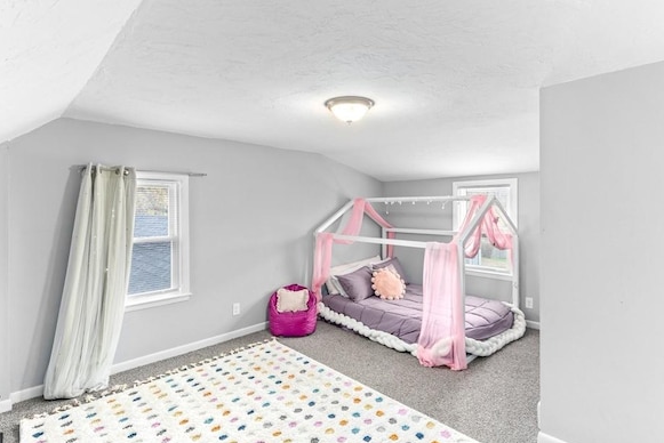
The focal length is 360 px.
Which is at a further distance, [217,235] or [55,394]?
[217,235]

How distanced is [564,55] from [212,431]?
9.93ft

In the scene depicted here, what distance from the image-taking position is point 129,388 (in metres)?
2.92

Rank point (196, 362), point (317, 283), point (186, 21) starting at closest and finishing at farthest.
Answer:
point (186, 21), point (196, 362), point (317, 283)

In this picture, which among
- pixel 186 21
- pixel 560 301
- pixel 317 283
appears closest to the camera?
pixel 186 21

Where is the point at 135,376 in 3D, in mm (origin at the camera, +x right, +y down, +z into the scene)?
(-1704, 1340, 3151)

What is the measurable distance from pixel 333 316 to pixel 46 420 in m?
2.73

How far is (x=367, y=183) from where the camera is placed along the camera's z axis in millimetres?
5515

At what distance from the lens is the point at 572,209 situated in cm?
206

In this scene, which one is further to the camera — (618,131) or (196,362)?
(196,362)

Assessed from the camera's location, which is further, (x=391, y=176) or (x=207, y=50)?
(x=391, y=176)

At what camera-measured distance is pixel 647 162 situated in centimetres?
182

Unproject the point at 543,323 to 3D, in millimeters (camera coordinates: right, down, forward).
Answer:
(1309, 632, 2226)

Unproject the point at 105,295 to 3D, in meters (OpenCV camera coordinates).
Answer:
(-1.84, 0.60, 2.95)

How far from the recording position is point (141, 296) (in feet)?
11.2

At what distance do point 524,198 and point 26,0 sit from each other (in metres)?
4.59

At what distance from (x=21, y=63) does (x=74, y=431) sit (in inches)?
92.3

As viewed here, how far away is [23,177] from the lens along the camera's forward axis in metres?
2.71

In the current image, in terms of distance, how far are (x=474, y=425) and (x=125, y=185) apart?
3244 millimetres

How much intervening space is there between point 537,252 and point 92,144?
4.66 metres

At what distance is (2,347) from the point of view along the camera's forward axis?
8.44 ft

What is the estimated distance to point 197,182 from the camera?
144 inches

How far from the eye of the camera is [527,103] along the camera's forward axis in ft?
8.41
